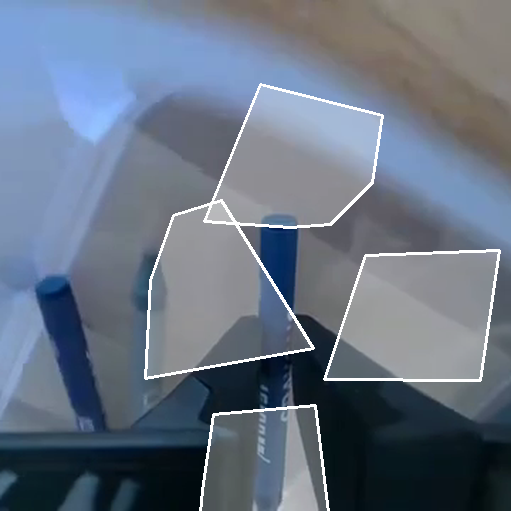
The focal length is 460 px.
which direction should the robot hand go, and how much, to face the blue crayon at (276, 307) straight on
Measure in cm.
Slide 0.2 cm left and 1.3 cm up.

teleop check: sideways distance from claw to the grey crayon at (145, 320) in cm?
For the grey crayon at (145, 320): 3.3 cm left.

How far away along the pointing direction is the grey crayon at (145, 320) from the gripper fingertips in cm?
0.8 cm forward.

